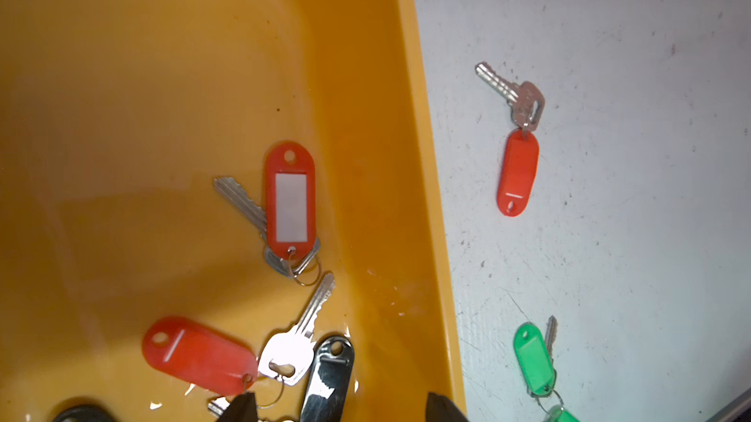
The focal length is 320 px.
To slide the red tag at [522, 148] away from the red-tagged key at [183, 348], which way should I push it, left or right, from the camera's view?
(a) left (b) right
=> (b) right
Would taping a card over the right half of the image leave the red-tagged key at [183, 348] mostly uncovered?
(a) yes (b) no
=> (a) yes
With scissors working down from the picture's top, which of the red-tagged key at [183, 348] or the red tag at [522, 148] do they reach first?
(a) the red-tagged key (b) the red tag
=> (b) the red tag
